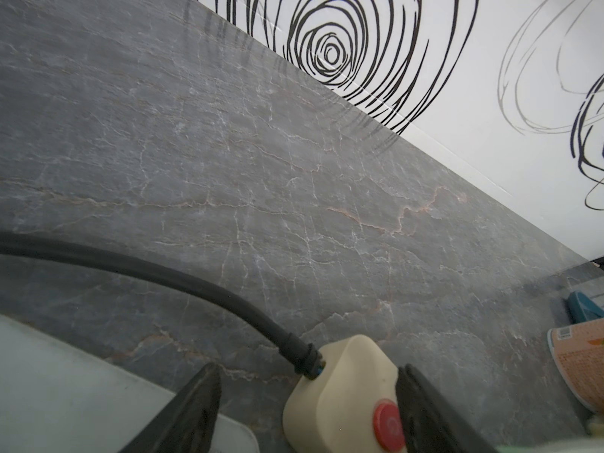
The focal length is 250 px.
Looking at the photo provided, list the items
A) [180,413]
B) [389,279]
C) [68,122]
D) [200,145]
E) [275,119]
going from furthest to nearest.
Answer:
[275,119] → [389,279] → [200,145] → [68,122] → [180,413]

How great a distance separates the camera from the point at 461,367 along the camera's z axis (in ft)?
0.586

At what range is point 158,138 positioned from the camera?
150mm

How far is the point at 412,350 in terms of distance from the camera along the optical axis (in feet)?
0.536

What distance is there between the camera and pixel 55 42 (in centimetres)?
14.9

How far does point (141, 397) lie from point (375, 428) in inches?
3.36

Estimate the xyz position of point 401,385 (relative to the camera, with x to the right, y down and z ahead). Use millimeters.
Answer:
(36, 53, 89)

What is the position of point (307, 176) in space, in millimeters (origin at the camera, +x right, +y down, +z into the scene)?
(5, -36, 200)

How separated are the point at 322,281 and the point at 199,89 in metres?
0.156

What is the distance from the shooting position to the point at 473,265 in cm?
25.8

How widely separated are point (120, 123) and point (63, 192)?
0.049 m

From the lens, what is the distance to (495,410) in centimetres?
17.3

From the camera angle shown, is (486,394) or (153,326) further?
(486,394)

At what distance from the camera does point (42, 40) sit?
14.5 centimetres

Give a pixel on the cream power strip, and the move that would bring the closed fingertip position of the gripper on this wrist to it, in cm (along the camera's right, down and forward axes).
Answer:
(338, 395), offset (1.1, 1.0, 0.2)

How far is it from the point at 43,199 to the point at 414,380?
0.156 meters

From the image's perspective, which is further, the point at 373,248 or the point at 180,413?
the point at 373,248

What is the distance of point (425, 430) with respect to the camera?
0.234ft
